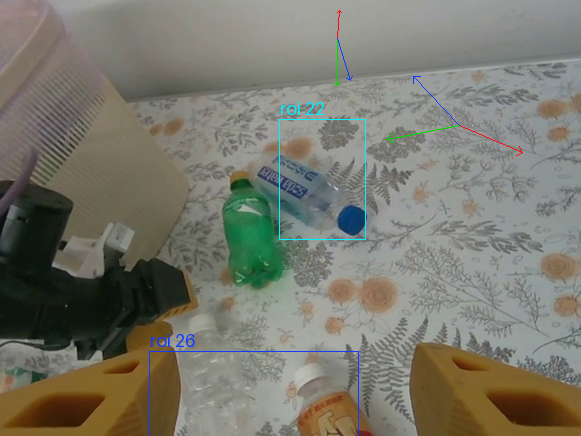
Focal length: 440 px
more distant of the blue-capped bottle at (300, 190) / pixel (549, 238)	The blue-capped bottle at (300, 190)
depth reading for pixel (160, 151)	23.3 inches
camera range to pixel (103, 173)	20.1 inches
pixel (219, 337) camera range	19.9 inches
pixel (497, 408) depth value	2.6 inches
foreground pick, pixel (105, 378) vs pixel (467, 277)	Pixel (105, 378)
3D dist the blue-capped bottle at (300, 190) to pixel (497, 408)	17.7 inches
